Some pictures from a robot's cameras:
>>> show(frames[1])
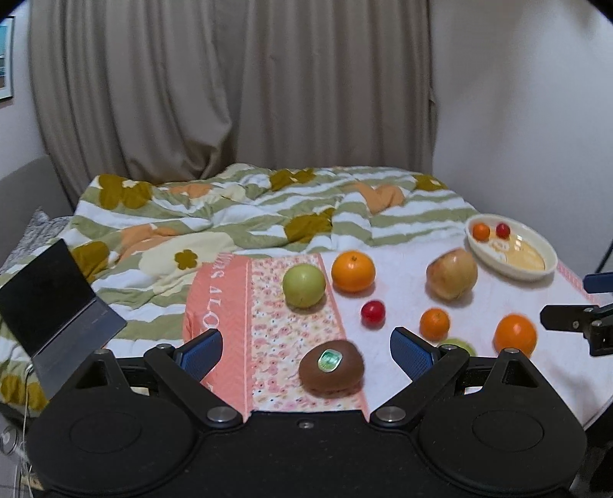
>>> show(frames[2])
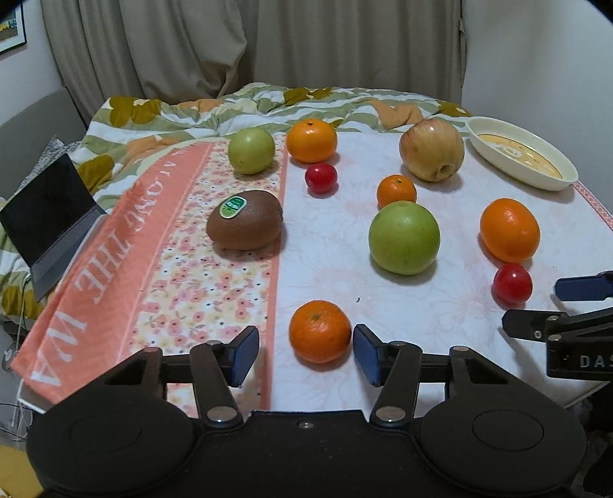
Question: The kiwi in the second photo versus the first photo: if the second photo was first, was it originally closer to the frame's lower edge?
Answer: No

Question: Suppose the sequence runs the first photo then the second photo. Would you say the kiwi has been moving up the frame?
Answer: Yes

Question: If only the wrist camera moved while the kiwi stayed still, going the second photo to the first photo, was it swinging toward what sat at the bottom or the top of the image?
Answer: The top

